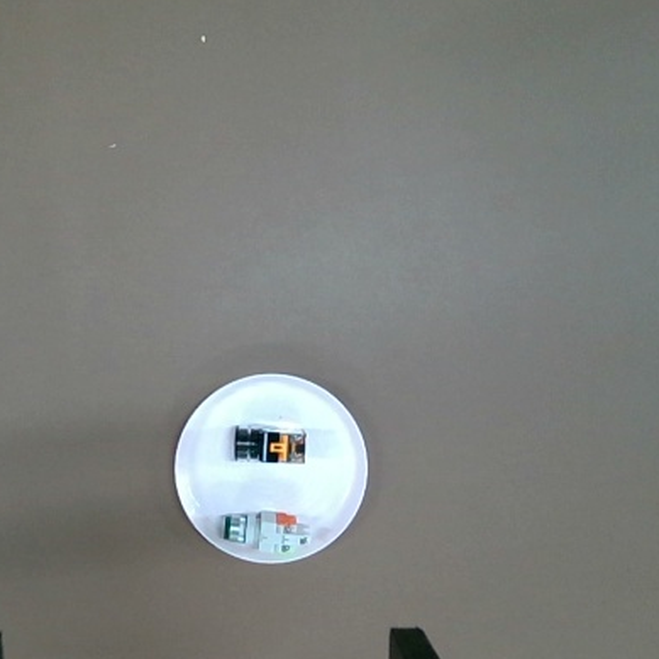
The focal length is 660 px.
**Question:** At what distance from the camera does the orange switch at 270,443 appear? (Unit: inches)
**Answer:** Approximately 24.3 in.

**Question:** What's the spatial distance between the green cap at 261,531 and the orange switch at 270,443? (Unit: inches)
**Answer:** Looks like 3.4 in.

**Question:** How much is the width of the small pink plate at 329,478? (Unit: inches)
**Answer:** 7.3 in, roughly.

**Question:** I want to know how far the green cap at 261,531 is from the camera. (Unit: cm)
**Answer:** The camera is 63.0 cm from the green cap at 261,531.

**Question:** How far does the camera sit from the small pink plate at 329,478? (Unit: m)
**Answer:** Roughly 0.643 m.

